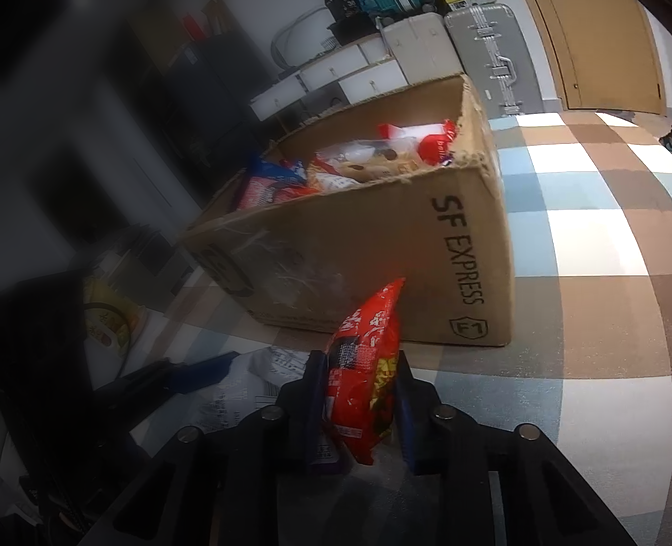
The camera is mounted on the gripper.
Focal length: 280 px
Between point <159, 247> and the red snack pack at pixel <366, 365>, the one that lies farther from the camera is point <159, 247>.
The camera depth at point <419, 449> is six centimetres.
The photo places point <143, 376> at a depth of fifteen centimetres.
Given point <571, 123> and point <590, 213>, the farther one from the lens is point <571, 123>.
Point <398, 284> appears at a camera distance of eleven centimetres.
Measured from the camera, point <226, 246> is fifteen centimetres away.
